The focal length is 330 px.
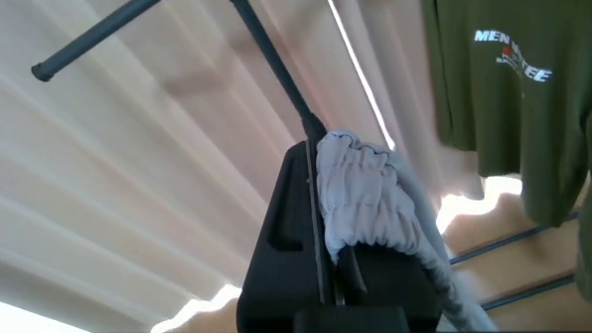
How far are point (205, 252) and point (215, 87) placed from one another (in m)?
0.649

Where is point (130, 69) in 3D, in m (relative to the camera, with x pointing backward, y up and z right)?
(-0.669, 0.203, -0.347)

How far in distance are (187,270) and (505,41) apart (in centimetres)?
116.3

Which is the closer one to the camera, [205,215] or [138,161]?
[138,161]

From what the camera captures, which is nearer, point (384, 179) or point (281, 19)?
point (384, 179)

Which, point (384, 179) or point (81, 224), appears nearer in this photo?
point (384, 179)

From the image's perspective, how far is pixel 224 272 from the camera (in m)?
1.264

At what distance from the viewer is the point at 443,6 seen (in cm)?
57.1

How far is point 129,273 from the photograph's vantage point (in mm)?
1117

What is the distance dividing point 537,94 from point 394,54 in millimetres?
361

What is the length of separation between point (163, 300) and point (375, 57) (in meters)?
1.195

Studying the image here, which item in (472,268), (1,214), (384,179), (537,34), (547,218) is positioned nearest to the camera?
(384,179)

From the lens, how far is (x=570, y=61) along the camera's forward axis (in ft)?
1.324

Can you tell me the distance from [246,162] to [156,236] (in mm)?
408

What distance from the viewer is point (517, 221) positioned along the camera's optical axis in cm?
107.3

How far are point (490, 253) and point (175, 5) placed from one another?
114.5cm

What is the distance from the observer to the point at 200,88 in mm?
739

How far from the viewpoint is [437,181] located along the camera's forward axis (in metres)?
1.109

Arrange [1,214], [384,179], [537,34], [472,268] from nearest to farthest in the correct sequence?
[384,179], [537,34], [1,214], [472,268]

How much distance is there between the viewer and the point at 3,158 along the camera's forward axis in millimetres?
742

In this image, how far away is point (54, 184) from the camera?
817 mm

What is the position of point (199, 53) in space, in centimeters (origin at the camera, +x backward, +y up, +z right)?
(-69.7, 24.5, -21.1)

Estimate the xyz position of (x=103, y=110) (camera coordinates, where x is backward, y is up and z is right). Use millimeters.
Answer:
(-724, 126, -437)
